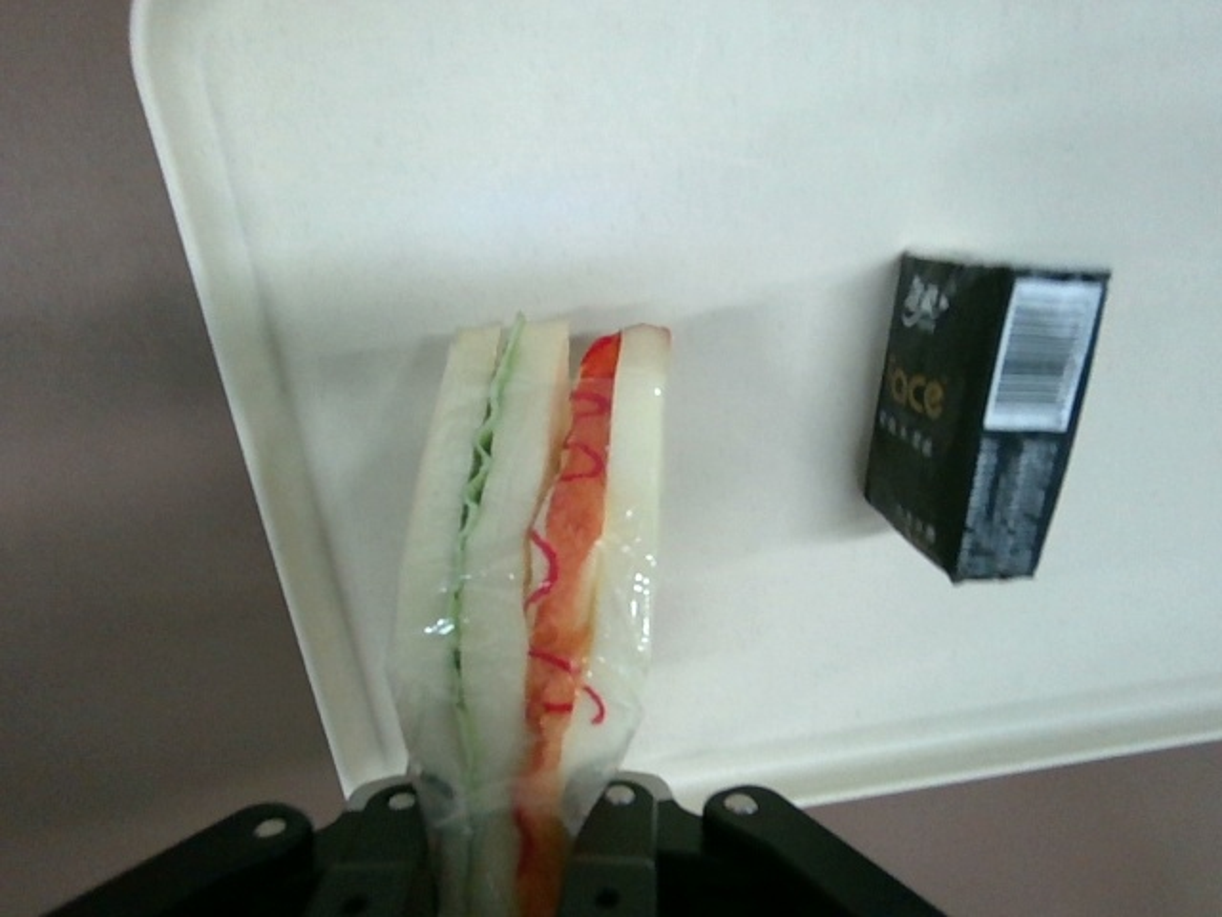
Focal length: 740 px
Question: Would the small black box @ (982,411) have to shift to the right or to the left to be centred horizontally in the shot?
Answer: left

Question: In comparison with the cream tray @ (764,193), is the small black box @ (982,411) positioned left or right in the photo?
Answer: right

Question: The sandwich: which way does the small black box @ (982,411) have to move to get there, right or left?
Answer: left

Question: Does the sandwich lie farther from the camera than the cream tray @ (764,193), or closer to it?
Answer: closer

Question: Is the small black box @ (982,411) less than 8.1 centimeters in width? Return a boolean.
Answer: true

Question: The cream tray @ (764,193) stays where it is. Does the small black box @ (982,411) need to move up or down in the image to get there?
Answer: up

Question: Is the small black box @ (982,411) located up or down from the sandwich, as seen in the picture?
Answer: up

